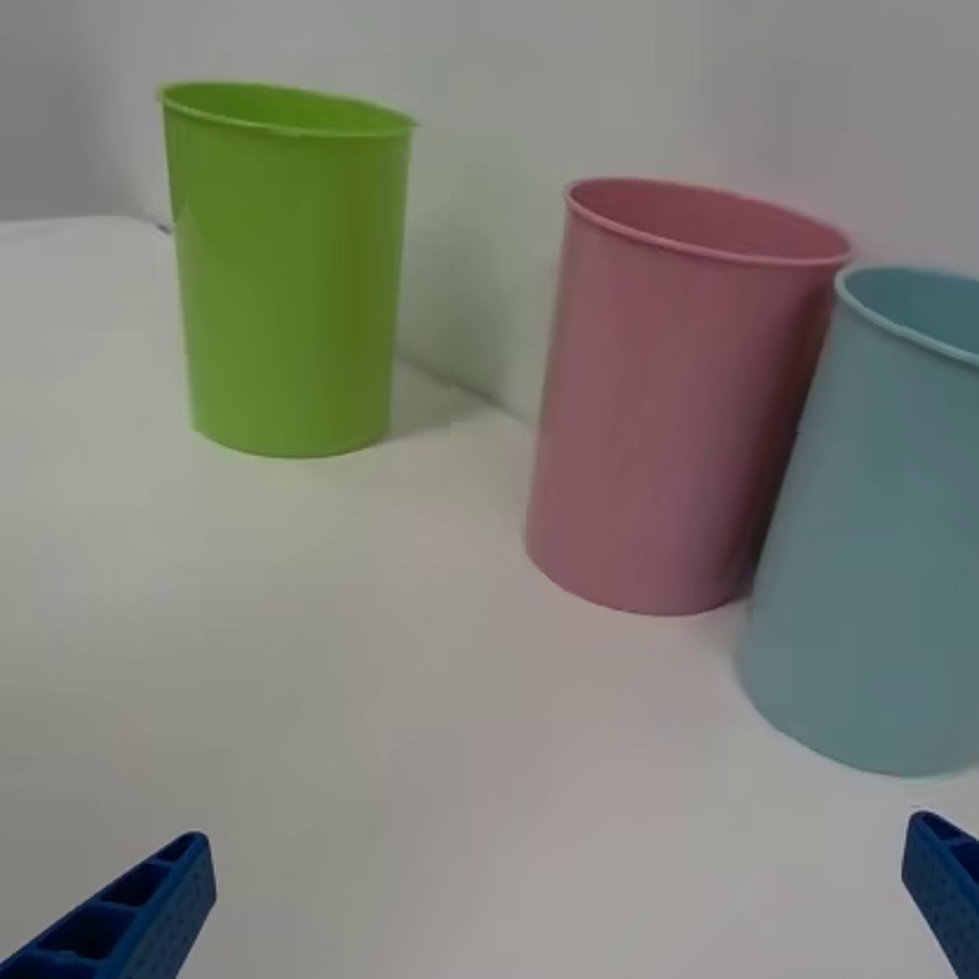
Operator: Is the width of the green bin at column 287, row 235 above 100 mm?
Robot: yes
Operator: How long is the green bin at column 287, row 235 physically?
Robot: roughly 263 mm
Operator: which one closer to camera, the green bin at column 287, row 235 or the pink bin at column 682, row 360?
Robot: the pink bin
Operator: What's the 3D distance the green bin at column 287, row 235 to the pink bin at column 682, row 360?
Robot: roughly 277 mm
